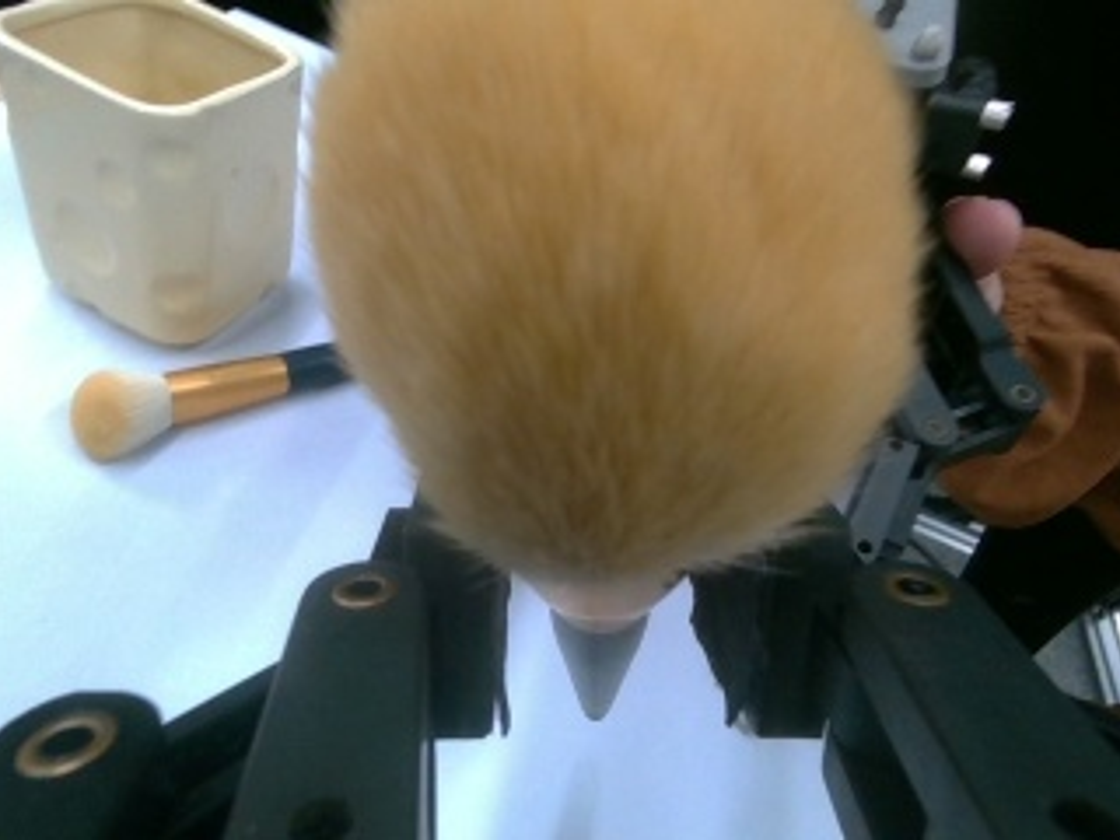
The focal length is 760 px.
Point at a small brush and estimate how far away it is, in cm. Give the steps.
Pixel: (131, 407)
Edges: (75, 427), (307, 347)
Size in pixels = √((307 − 75)² + (427 − 347)²) = 245 px
True size ≈ 8.9 cm
Depth = focal length × true size / size in pixels = 760 × 8.9 / 245 = 27.6 cm
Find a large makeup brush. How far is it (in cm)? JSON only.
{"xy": [614, 218], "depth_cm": 5.3}
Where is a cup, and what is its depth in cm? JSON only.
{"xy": [166, 239], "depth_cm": 27.0}
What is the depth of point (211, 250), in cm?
28.3
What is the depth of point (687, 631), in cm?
28.9
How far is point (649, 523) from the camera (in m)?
0.06
